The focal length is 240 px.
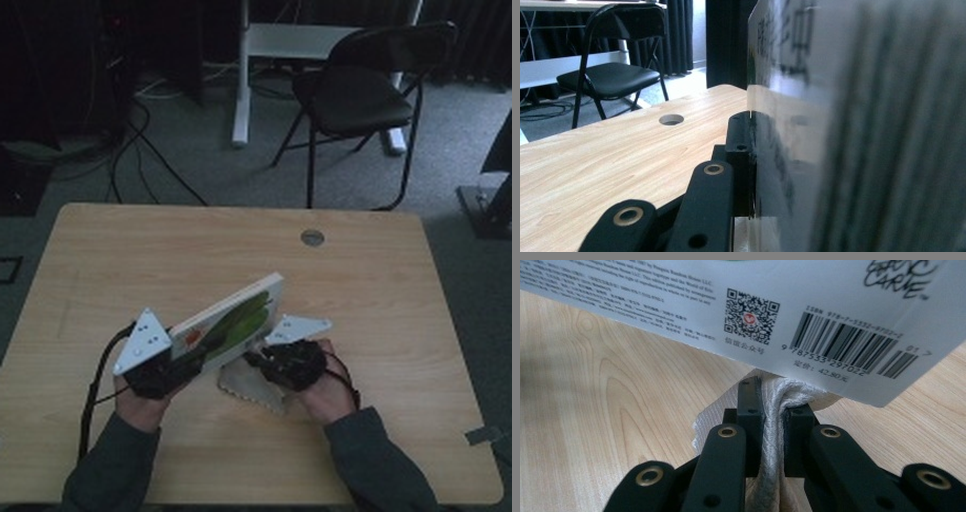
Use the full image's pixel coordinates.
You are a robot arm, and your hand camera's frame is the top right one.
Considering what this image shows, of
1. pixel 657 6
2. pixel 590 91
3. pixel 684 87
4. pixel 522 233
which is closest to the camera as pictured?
pixel 522 233

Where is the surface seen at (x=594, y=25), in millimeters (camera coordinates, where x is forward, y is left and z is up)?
(874, 548, 369)

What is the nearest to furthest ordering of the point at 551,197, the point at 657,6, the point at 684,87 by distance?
1. the point at 551,197
2. the point at 657,6
3. the point at 684,87

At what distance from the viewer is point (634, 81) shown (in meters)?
1.14

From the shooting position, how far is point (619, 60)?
1.80 m

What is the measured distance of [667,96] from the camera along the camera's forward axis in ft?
4.61

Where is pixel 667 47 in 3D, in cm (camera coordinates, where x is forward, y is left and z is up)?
(228.9, 72.9, 75.1)

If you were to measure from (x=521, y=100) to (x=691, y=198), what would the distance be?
2.15 meters

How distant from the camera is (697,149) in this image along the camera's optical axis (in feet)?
1.35

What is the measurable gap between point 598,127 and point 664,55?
2052 millimetres

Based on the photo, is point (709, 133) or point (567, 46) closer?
point (709, 133)

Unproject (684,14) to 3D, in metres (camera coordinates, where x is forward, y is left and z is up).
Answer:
(2.334, 0.572, 1.102)

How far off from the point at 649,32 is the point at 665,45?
1215mm

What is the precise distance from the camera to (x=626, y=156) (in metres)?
0.38

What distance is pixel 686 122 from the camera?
48.6 centimetres

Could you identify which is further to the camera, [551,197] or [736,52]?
[736,52]

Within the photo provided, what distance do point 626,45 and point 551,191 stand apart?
1770 millimetres

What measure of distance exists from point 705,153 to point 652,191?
0.353 ft

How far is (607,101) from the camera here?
1.79 meters

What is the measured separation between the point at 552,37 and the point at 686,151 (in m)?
1.84

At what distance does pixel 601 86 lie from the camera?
104.4 cm

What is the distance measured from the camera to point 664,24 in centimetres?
120.6

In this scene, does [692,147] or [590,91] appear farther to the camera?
[590,91]
